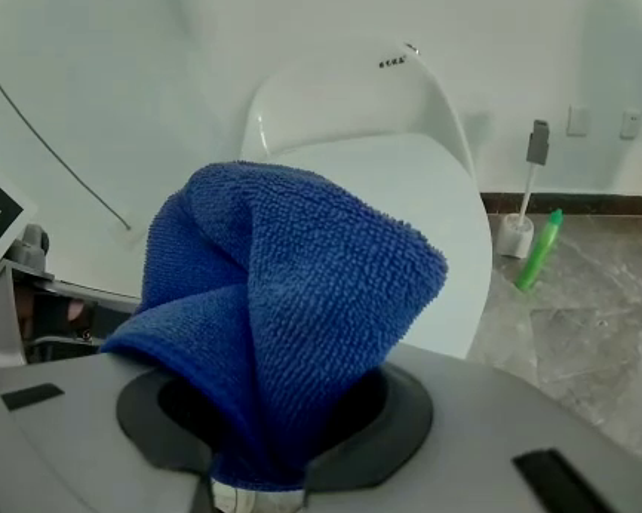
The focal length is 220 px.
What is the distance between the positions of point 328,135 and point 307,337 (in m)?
0.431

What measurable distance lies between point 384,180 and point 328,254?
25.3 centimetres

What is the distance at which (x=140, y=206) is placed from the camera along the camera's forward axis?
52.8cm

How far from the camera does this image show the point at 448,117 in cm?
29.3

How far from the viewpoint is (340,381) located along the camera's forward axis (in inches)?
3.00

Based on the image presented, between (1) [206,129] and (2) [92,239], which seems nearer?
(2) [92,239]

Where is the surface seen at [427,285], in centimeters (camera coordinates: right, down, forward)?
(3.8, 1.1, 7.9)

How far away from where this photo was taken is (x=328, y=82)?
0.356m

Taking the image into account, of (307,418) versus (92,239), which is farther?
(92,239)

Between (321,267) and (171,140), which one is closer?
(321,267)

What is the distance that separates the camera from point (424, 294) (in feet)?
0.259

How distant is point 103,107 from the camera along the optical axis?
356 millimetres

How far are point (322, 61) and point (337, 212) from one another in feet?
1.441

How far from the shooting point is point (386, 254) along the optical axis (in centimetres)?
7.7

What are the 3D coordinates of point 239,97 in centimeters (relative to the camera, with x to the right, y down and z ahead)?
(-29.3, -60.0, 67.2)

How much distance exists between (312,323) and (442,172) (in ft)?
0.934

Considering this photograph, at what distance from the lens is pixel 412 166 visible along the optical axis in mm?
291
